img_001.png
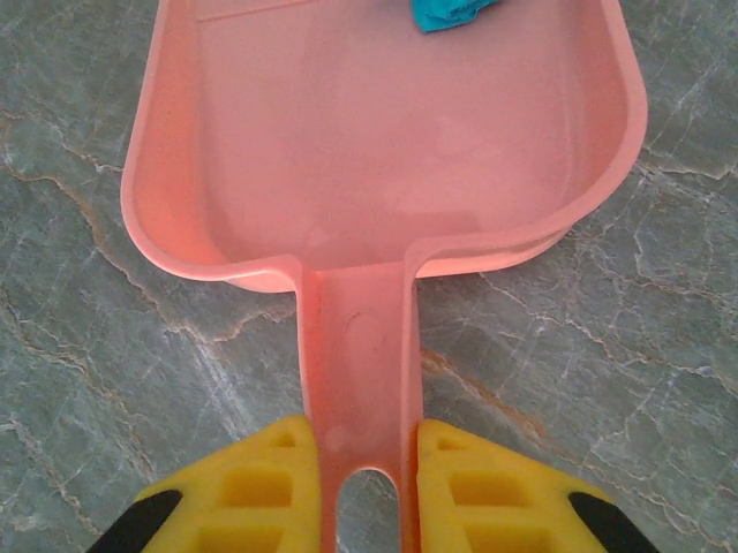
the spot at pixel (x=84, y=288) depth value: 15.6 centimeters
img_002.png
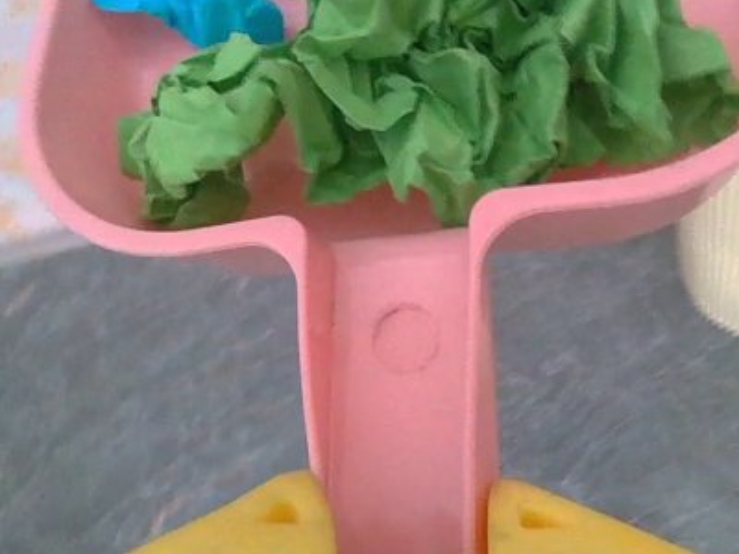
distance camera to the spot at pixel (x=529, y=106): 11.3 centimeters
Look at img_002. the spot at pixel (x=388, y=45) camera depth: 11.0 centimeters
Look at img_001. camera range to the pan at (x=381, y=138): 14.5 centimeters
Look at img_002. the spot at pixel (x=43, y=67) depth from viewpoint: 13.3 centimeters
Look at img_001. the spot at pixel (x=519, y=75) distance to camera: 14.2 centimeters
